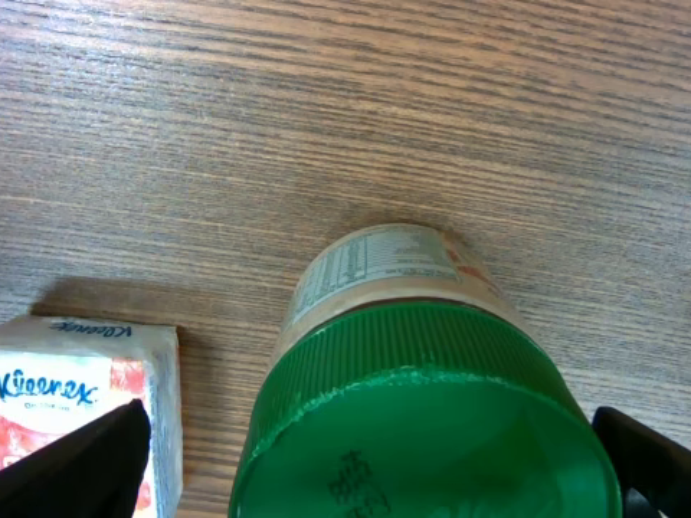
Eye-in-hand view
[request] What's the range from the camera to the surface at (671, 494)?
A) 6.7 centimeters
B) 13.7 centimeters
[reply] A)
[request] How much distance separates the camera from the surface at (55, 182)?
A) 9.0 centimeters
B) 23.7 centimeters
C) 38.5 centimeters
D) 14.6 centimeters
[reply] D)
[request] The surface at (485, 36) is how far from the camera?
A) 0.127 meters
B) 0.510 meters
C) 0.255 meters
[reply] A)
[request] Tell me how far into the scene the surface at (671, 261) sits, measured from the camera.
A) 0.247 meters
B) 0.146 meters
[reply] B)
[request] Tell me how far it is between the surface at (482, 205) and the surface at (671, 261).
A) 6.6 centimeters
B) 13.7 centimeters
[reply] A)
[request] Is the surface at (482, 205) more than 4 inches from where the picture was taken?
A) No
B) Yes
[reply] B)
